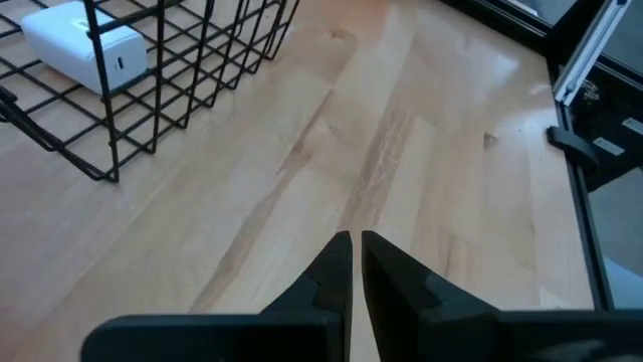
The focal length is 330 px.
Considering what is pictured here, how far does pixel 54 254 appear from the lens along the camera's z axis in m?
0.138

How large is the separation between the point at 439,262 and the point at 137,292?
0.163 m

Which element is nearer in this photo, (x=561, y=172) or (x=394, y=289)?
(x=394, y=289)

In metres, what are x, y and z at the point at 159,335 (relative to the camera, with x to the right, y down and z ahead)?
(-0.018, 0.017, 0.036)

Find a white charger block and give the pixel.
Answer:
(85, 42)

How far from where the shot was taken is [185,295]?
5.71 inches

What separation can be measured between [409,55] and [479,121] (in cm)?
9.9

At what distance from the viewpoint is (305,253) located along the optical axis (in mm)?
175

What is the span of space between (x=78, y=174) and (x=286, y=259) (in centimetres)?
11.2

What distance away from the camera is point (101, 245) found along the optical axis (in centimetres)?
14.5

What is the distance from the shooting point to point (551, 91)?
0.403 meters

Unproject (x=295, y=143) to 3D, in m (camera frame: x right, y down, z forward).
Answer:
(-0.019, -0.027, 0.216)

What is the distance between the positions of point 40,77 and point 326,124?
17.3cm

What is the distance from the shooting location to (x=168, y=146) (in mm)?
185

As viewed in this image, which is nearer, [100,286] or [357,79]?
[100,286]

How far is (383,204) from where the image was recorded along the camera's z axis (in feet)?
0.691

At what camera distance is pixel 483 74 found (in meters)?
0.367

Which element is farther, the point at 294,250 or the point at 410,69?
the point at 410,69
